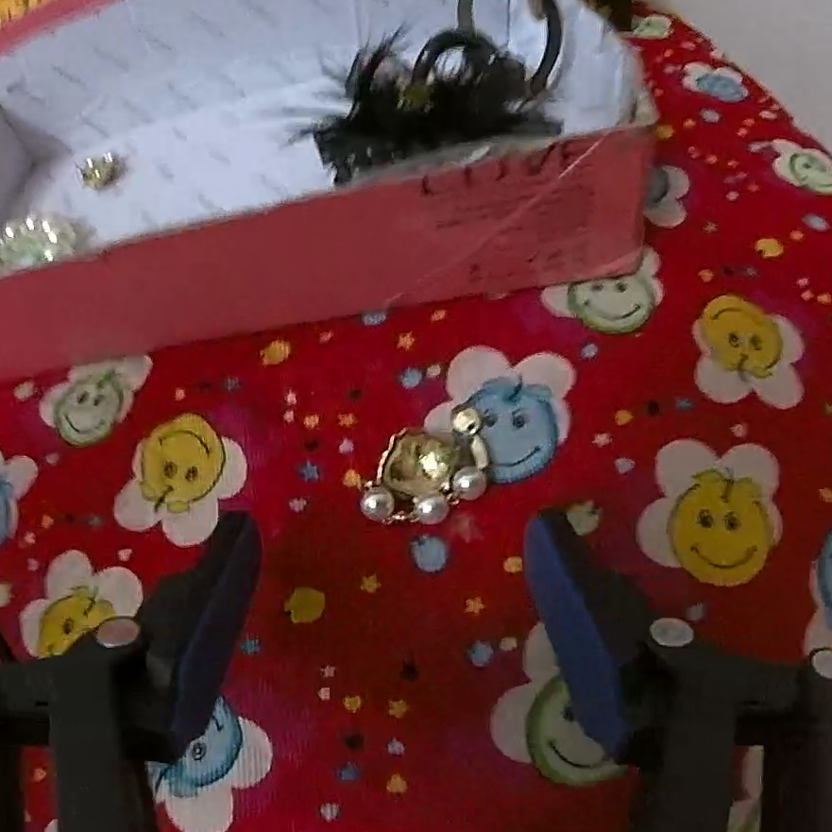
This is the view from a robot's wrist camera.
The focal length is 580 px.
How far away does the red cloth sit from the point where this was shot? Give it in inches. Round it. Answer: 4 inches
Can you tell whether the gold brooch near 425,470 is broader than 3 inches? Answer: no
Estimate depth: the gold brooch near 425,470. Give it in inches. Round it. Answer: 5 inches
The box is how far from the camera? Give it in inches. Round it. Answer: 10 inches
